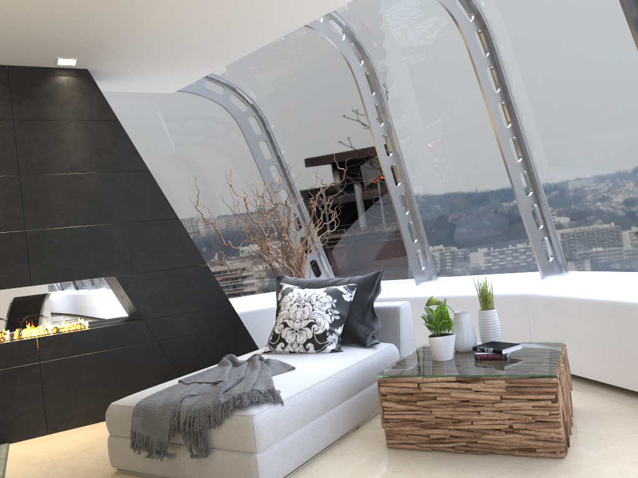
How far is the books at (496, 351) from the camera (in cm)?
331.4
